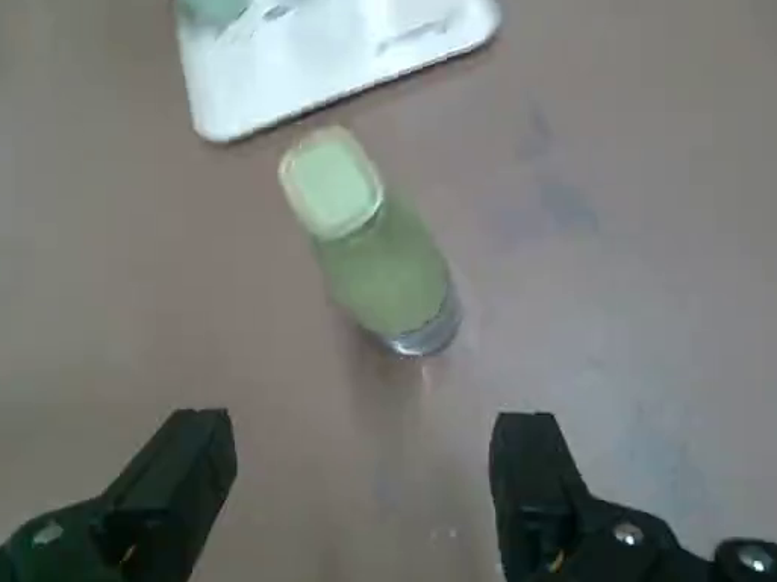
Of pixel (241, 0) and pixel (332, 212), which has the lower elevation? pixel (241, 0)
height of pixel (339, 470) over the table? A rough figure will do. 0 mm
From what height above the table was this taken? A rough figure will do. 447 mm
